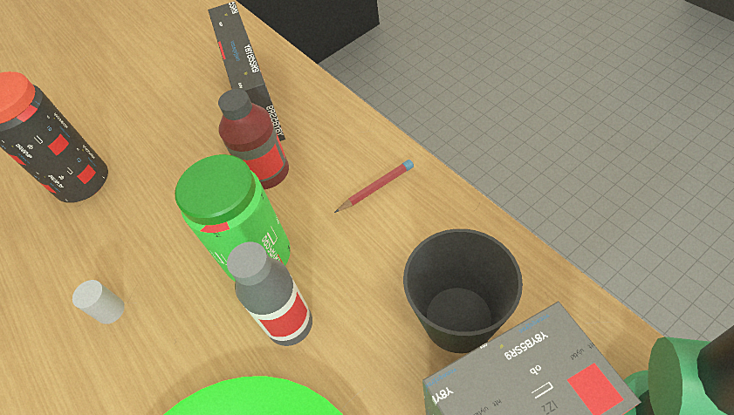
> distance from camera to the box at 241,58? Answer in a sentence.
The box at 241,58 sits about 0.568 metres away.
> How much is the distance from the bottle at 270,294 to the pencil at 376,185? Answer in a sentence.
I get 0.201 metres.
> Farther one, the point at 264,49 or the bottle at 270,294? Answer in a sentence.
The point at 264,49 is further.
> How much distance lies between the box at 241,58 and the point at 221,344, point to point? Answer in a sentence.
I get 0.307 metres.
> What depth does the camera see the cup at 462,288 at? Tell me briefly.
Around 0.480 metres.
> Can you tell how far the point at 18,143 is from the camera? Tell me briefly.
Somewhere near 0.507 metres.
